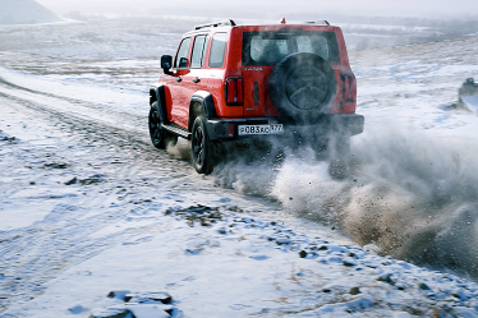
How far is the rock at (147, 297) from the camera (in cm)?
306.8
